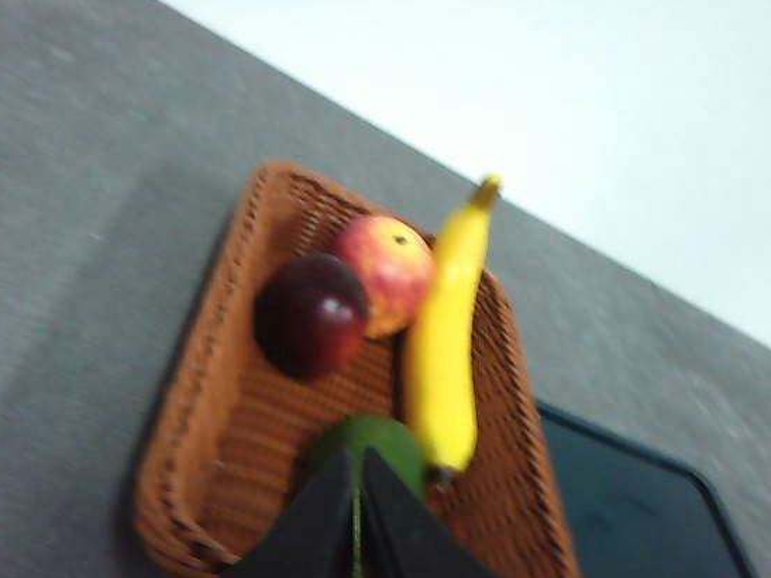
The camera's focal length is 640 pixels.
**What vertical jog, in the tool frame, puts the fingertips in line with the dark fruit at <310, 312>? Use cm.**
4.3 down

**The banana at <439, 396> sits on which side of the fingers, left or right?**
right

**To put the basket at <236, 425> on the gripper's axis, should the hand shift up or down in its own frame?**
down

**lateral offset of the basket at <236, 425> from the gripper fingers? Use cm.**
6.1 to the left

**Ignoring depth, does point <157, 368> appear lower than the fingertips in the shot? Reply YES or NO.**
NO

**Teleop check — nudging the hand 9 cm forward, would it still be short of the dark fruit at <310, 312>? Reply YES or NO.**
YES

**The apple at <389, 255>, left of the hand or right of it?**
right

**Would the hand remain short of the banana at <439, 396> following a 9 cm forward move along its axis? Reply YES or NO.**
YES

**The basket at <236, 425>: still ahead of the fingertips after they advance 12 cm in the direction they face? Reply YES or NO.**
YES

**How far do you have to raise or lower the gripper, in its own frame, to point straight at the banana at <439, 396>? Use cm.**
9.7 down

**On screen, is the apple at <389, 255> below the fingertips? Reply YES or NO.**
NO

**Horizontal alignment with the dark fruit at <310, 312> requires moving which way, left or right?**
left

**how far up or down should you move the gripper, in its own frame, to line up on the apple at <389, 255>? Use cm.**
2.8 down

